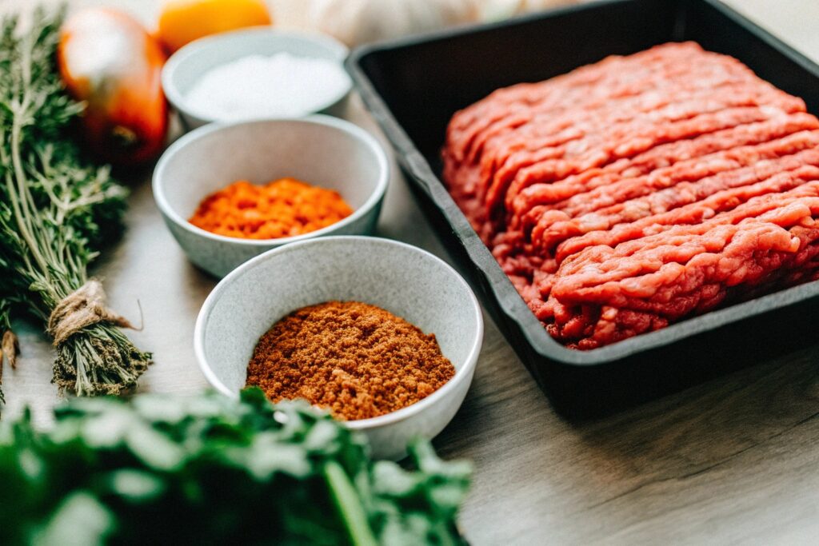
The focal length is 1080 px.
- Estimate the physical length of the white ceramic bowl at (346, 280) from the picture.
- Estimated 4.1 inches.
- Can u tell how long the small bowl of salt at (257, 76) is
- My estimate is 3.6 inches.
- which one closer to camera, the white ceramic bowl at (346, 280) or the small bowl of salt at (257, 76)?
- Pretty sure it's the white ceramic bowl.
